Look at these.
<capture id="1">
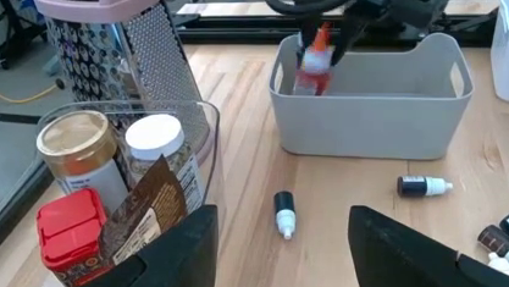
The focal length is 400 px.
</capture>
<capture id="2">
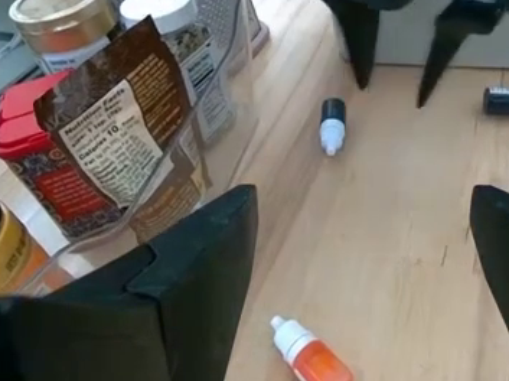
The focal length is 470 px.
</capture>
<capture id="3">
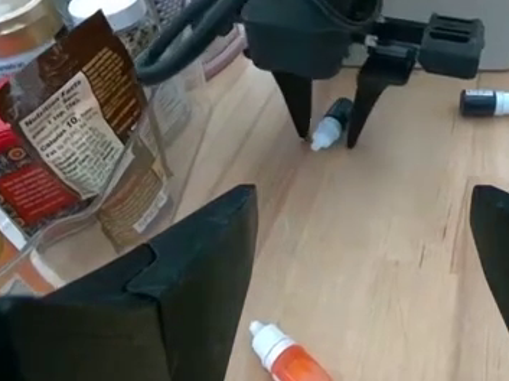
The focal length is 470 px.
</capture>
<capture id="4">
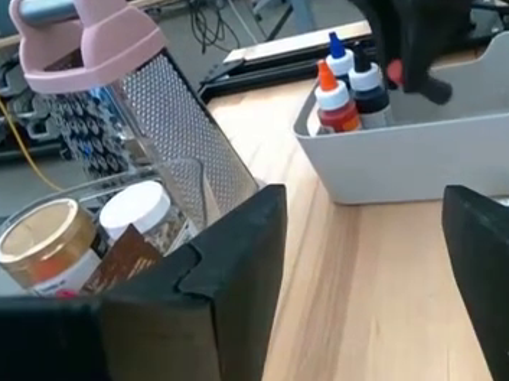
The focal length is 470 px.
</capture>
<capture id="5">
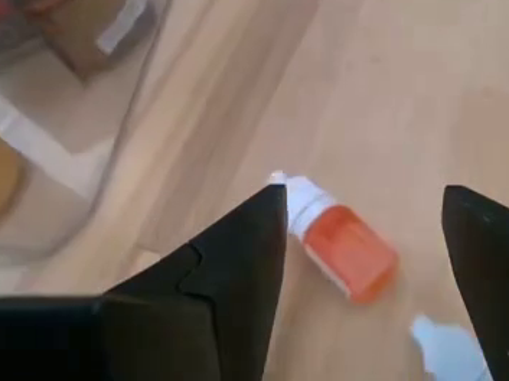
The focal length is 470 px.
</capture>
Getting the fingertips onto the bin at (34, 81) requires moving 13.6 centimeters to the left, 0.6 centimeters up and 9.7 centimeters forward.
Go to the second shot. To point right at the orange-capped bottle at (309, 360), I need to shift 1.8 centimeters to the left and 11.6 centimeters down.
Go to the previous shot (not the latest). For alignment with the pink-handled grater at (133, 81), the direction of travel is left.
